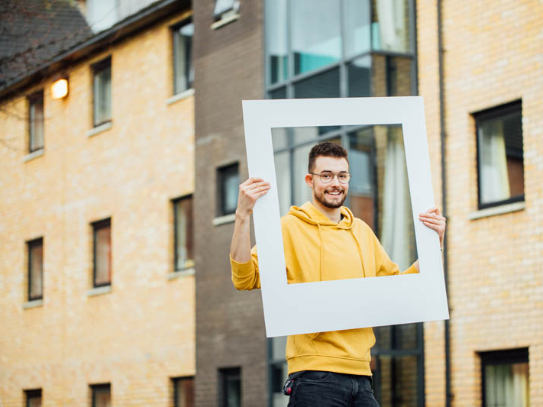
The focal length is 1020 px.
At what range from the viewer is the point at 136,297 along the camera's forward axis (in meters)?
21.2

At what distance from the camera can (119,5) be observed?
23.5m

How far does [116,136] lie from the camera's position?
2254cm

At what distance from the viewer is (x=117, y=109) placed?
74.3ft

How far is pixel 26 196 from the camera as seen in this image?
26394 millimetres

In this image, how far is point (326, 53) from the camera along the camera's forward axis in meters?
16.1

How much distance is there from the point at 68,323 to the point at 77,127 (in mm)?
4608

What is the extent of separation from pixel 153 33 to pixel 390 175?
8602mm

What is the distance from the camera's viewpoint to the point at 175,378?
20328 mm

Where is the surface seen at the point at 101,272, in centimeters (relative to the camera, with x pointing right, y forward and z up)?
(-384, 2303, -157)

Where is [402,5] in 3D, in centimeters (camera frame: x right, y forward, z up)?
(196, 1527, 296)

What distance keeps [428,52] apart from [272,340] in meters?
5.54

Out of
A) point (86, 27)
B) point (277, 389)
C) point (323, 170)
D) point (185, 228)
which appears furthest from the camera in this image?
point (185, 228)

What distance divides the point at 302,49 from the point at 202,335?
19.1ft

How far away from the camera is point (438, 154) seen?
1460 centimetres

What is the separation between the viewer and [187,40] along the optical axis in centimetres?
2115

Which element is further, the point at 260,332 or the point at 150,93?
the point at 150,93

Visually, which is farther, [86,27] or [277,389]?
[277,389]

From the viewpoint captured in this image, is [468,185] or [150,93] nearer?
[468,185]

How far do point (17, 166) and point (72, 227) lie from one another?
3860 millimetres

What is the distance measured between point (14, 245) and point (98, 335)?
5.47 meters

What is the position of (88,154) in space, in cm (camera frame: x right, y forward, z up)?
(-424, 2364, 113)

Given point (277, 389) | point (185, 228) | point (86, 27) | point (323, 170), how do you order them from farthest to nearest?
point (185, 228)
point (277, 389)
point (86, 27)
point (323, 170)
